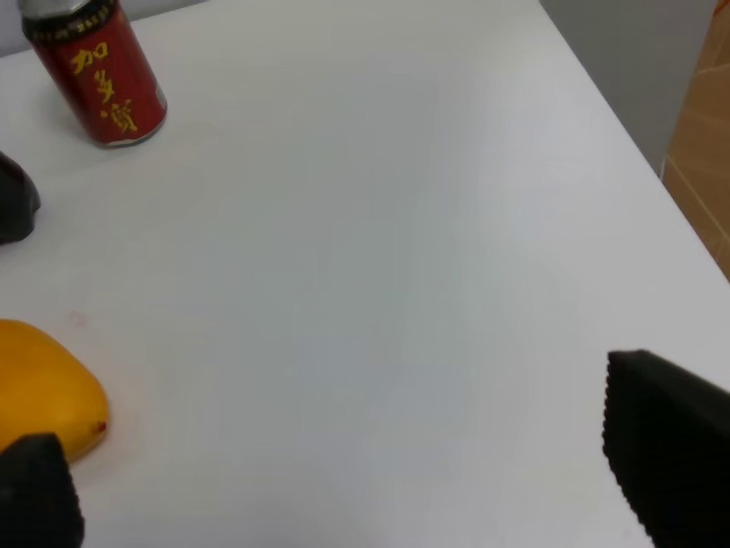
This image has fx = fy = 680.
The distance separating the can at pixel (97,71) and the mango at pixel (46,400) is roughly 9.0 inches.
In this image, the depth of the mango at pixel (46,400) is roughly 13.2 inches.
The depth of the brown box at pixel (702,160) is 54.1 inches.
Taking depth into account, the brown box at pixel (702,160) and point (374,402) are 49.4 inches apart.
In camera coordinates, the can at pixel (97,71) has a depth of 17.9 inches.
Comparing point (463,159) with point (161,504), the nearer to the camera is point (161,504).
